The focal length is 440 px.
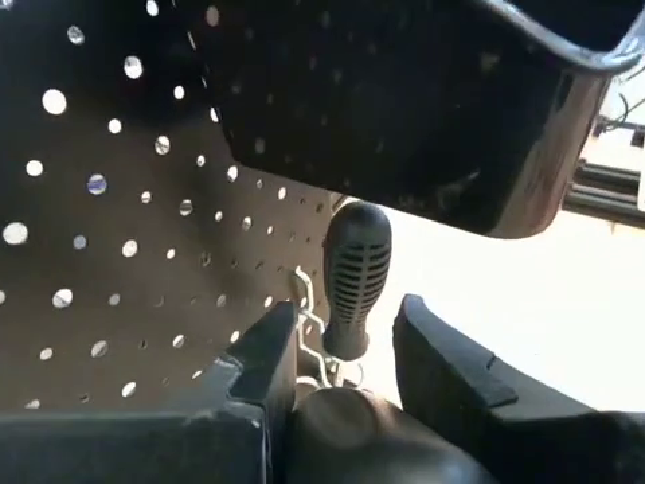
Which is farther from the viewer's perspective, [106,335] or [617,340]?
[617,340]

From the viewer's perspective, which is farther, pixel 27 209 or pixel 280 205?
pixel 280 205

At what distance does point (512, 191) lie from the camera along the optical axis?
3.46 inches

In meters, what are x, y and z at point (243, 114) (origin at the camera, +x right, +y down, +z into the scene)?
(-0.024, -0.038, 0.130)

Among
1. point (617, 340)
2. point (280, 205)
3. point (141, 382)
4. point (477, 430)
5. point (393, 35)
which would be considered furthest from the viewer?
point (617, 340)

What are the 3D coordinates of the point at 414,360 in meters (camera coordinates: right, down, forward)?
(0.019, 0.024, 0.089)

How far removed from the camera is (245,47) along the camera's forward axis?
116 millimetres

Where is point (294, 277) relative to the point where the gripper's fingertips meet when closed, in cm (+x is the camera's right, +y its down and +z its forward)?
(-2.3, -0.1, 13.0)

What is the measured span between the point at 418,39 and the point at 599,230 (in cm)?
44.4

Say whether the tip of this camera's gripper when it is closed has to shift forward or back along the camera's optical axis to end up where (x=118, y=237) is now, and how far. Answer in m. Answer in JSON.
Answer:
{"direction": "forward", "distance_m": 0.031}

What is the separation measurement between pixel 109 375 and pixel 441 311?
292mm

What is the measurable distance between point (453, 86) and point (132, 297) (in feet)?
0.41

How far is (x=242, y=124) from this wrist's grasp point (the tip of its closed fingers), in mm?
68

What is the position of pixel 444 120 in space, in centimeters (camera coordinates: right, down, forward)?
(2.5, -2.5, 8.9)

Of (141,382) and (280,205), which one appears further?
(280,205)

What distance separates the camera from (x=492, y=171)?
87mm

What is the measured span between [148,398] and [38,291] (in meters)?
0.07

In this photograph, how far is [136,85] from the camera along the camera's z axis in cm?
13.0

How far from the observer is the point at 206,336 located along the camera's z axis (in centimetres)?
19.3

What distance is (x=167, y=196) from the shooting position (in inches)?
5.99

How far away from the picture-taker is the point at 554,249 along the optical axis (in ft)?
1.40

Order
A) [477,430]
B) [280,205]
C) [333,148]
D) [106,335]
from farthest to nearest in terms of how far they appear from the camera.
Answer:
[280,205]
[106,335]
[333,148]
[477,430]

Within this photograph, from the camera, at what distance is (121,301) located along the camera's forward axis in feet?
0.49

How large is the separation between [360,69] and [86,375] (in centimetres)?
13.2

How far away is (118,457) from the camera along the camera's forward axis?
0.04 m

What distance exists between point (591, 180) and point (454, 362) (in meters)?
0.50

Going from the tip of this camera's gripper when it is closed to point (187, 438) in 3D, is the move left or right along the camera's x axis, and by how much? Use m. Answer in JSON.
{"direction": "left", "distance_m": 0.019}
